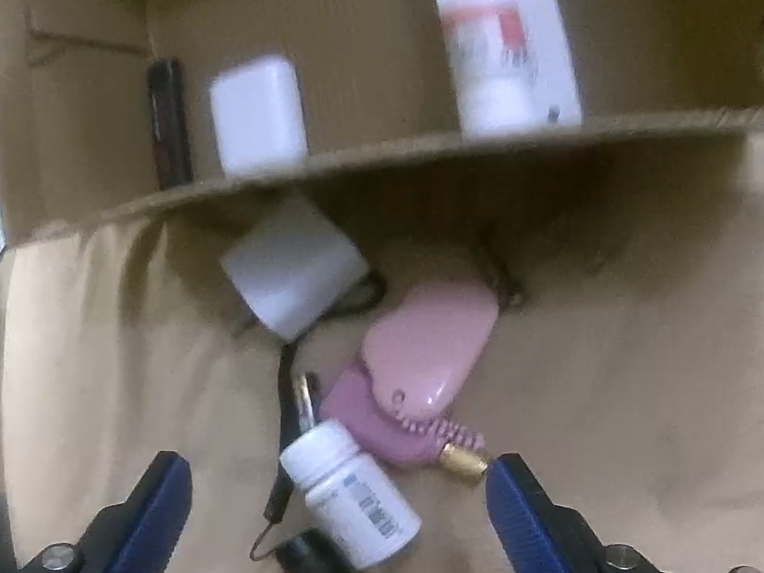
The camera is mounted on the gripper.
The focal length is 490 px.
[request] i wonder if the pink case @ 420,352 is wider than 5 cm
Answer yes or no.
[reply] No.
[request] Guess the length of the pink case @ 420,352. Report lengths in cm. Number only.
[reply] 4.9
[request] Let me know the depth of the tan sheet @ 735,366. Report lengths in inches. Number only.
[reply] 4.6
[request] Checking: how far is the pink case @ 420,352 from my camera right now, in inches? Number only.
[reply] 6.1
